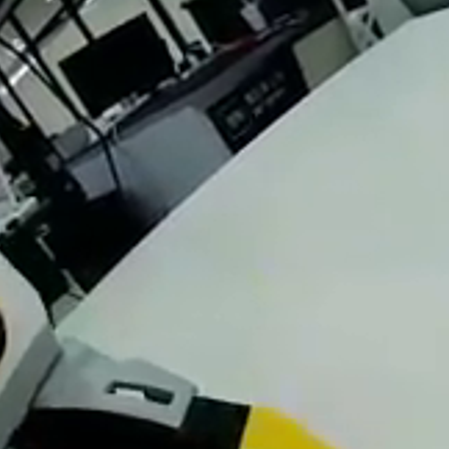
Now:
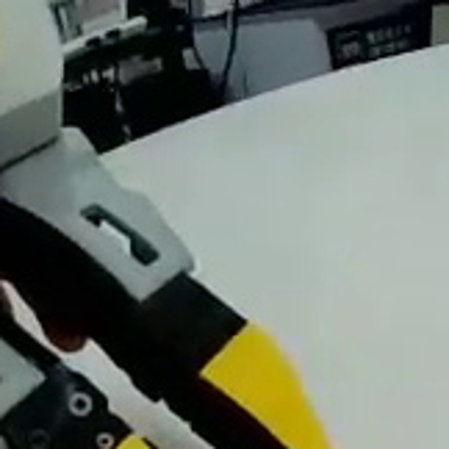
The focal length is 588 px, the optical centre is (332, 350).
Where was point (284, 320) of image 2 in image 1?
hidden
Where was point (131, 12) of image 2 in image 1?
[18, 192]
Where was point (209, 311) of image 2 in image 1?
moved
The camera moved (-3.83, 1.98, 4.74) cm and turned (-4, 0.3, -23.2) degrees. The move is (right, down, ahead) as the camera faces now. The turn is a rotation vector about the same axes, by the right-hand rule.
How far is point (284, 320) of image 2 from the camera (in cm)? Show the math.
Match in image 1: hidden, so can't triangulate
Depth by eye ≈ 23.7 cm
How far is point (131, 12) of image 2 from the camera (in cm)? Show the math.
Match in image 1: (18, 192)
Lens distortion: too large to triangulate
Depth by eye ≈ 56.9 cm
